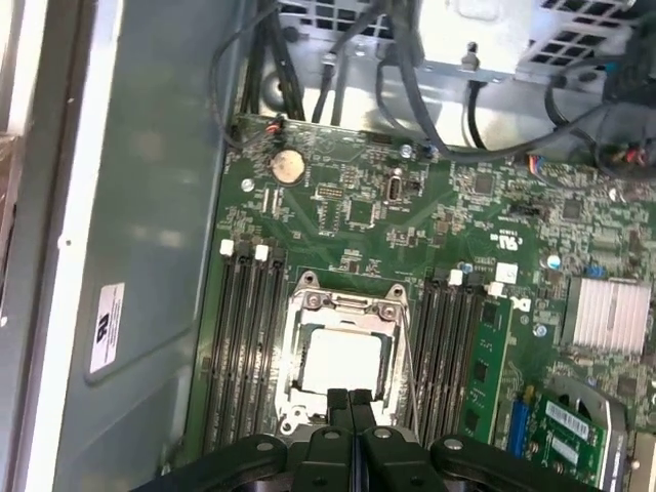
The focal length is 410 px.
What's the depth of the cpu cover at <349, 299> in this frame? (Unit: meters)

0.247 m

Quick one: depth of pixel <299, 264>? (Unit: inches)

10.0 in

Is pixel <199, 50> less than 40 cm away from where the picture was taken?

Yes

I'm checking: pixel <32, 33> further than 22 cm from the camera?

Yes

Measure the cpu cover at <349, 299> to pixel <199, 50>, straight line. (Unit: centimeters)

15.4 cm

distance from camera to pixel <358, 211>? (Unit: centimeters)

25.4 cm

